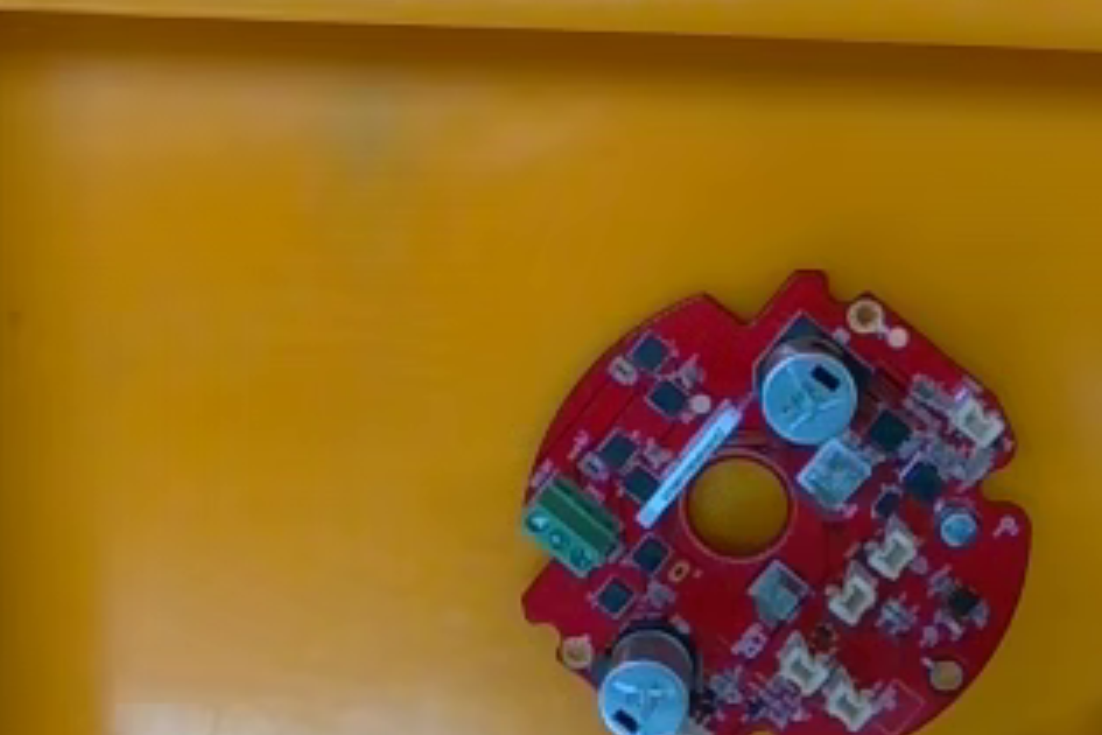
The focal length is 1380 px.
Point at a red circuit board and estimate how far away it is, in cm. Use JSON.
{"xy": [911, 617], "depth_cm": 25.3}
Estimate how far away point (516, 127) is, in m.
0.244
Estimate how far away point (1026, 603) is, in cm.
26.8
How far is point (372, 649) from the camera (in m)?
0.269
